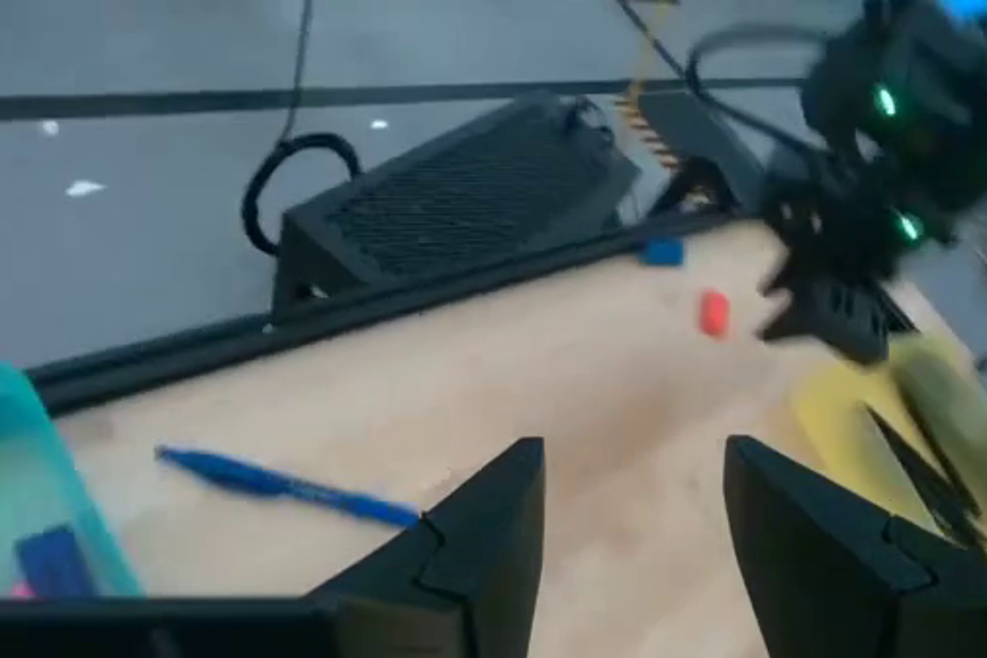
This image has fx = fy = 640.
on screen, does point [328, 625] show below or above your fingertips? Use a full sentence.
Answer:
In the picture, point [328, 625] is below the fingertips.
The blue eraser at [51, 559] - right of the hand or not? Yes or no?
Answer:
No
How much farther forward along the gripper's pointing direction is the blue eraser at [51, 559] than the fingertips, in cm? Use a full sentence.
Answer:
The forward distance from the fingertips along the tool axis to the blue eraser at [51, 559] is 13.0 centimeters.
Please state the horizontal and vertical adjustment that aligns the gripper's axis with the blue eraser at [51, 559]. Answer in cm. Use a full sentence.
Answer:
In the gripper's own frame, pointing the fingers straight at the blue eraser at [51, 559] calls for a shift of 24.1 centimeters to the left and 12.0 centimeters down.
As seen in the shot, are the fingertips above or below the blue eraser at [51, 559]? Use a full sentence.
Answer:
The fingertips appear above the blue eraser at [51, 559] in the shot.
